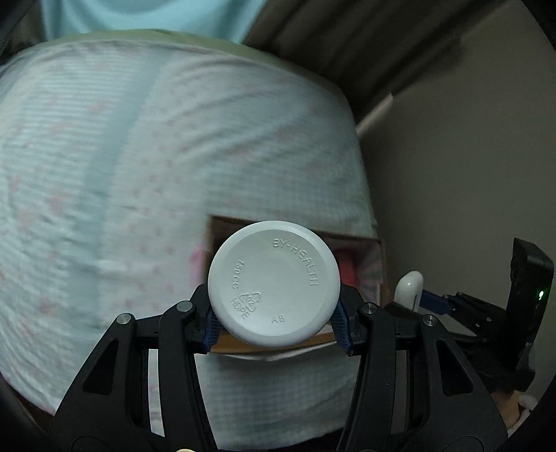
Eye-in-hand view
A string stretched from the spot at pixel x=451, y=138 to the spot at pixel x=387, y=233 would measure 39.8 centimeters.
In camera coordinates, the spot at pixel x=330, y=394 has a depth of 34.2 centimeters.
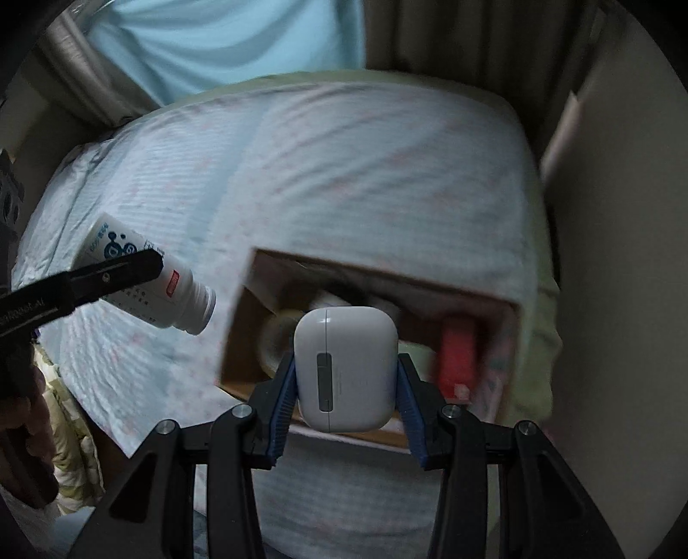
A string stretched from the spot at pixel x=223, y=303 to the spot at pixel x=323, y=90 would measure 51.0 centimeters.
In camera coordinates, the spot at pixel x=534, y=182 has a depth of 35.4 centimeters.
